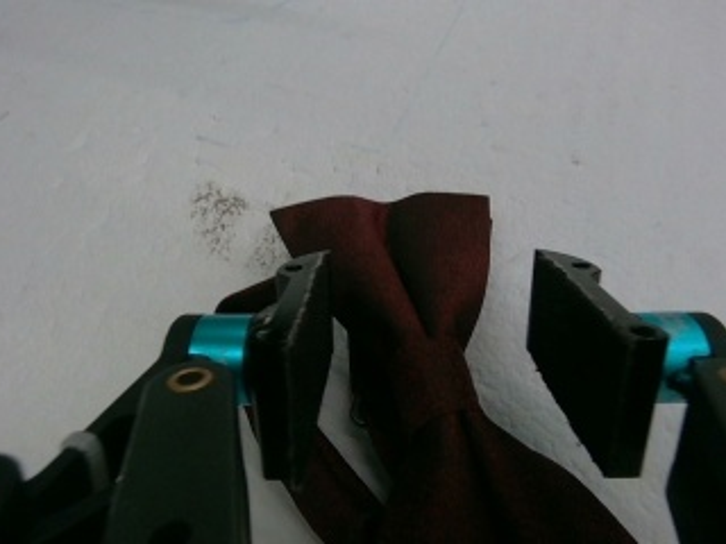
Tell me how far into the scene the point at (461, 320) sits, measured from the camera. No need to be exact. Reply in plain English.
Approximately 100 mm.
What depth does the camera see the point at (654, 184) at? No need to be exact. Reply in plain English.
It's about 142 mm away.
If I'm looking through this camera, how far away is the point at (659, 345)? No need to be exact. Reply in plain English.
Maybe 64 mm.
